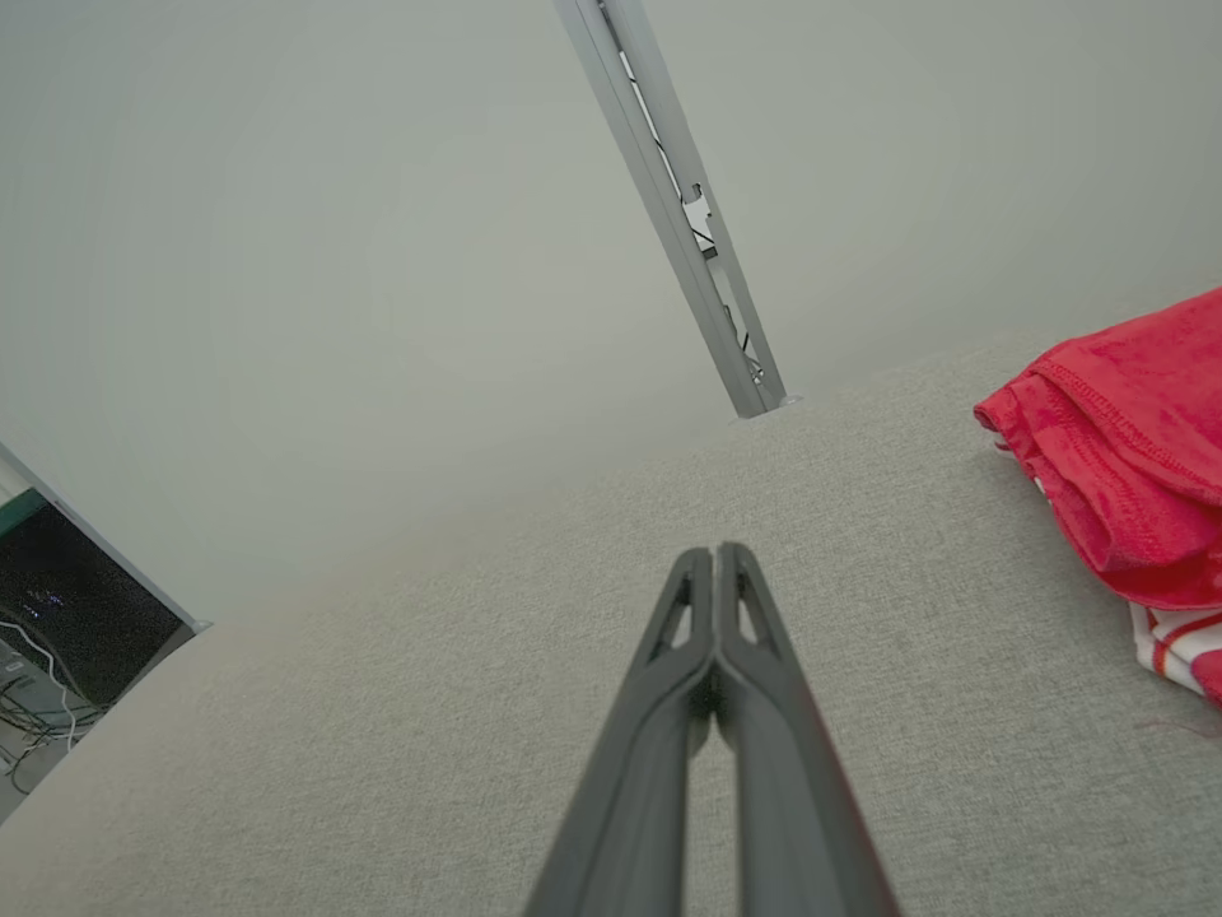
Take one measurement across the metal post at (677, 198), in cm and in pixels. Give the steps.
Actual size ≈ 7.0 cm
Endpoints: (648, 211), (709, 184)
Apparent size = sqrt((709 - 648)^2 + (211 - 184)^2) = 67 px
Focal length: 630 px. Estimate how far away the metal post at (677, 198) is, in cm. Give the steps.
Distance = focal length * actual size / apparent size = 630 * 7.0 / 67 = 65.8 cm
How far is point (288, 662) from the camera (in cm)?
46.5
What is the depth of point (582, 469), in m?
0.833
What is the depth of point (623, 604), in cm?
33.2
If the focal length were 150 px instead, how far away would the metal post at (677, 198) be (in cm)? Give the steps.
Distance = focal length * actual size / apparent size = 150 * 7.0 / 67 = 15.7 cm
